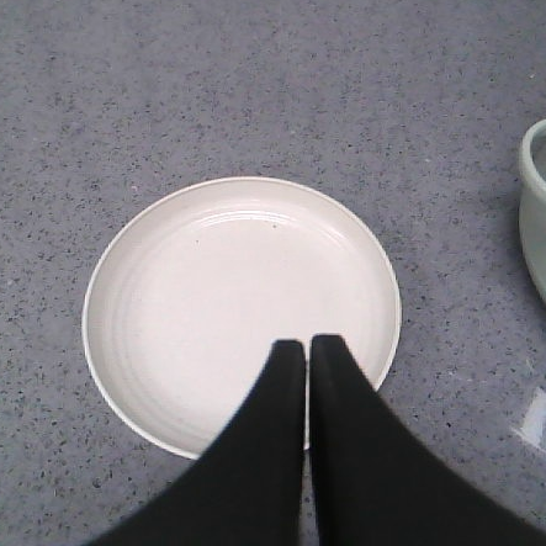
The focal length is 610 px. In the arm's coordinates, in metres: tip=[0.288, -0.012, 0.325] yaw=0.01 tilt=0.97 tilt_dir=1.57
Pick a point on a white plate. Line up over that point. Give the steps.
White plate: pixel (233, 265)
Where the gripper would land: (291, 507)
Error right in the image: about -0.038 m
Error up in the image: about 0.168 m
Image right, in the arm's axes = (cos(yaw), sin(yaw)) = (cos(0.01), sin(0.01)) = (1.000, 0.010)
Image up, in the arm's axes = (-sin(yaw), cos(yaw)) = (-0.010, 1.000)
Move = error right * image right + error up * image up = -0.038 * (1.000, 0.010) + 0.168 * (-0.010, 1.000) = (-0.040, 0.168) m
New position = tip + move = (0.288, -0.012) + (-0.040, 0.168) = (0.248, 0.156) m
Length of the move = sqrt((-0.040)^2 + 0.168^2) = 0.173 m
Lined up before moving (within 0.02 m)? 0.173 >= 0.02, so no
